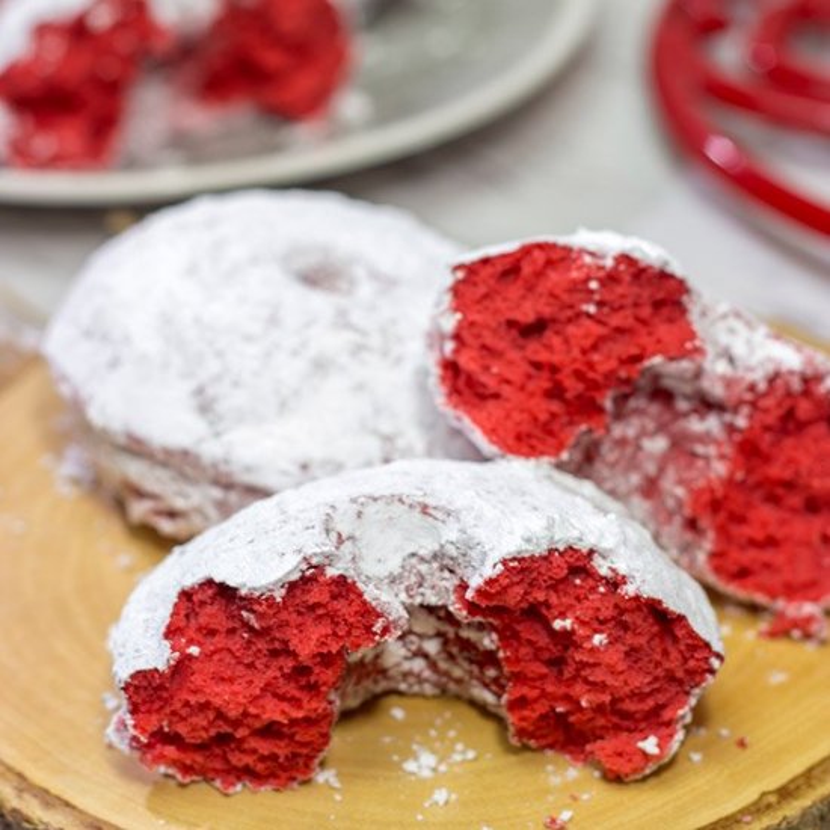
Operator: What's the end-to-end length of the bitten donut at (414, 624)? Answer in centimeters. Digits only.
Robot: 7.8
Operator: distance from camera to the bitten donut at (414, 624)? Answer in centimeters. Digits only.
Robot: 31.8
